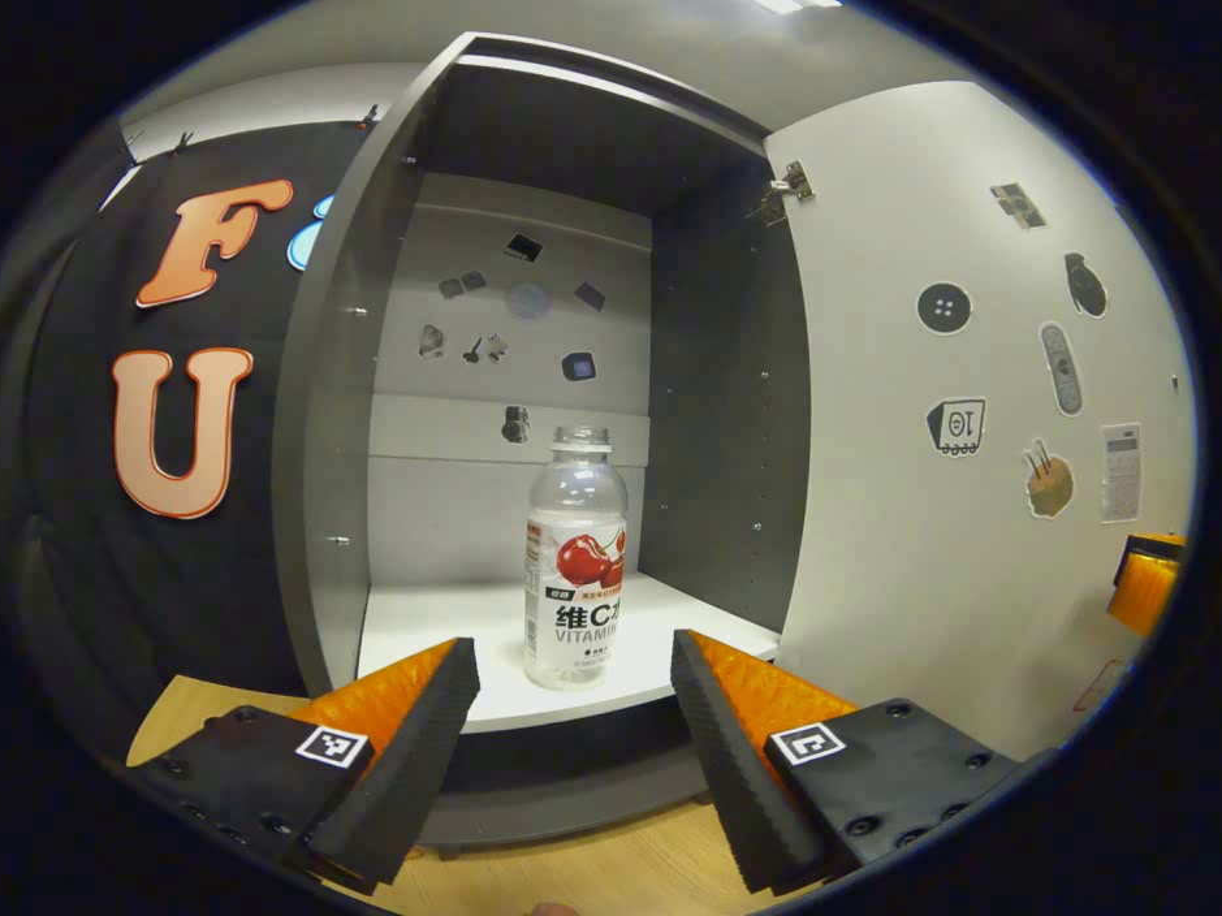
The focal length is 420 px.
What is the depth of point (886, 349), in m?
0.225
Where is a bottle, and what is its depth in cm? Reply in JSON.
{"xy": [577, 501], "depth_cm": 23.9}
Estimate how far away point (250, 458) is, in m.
0.475
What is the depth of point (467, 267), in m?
0.455
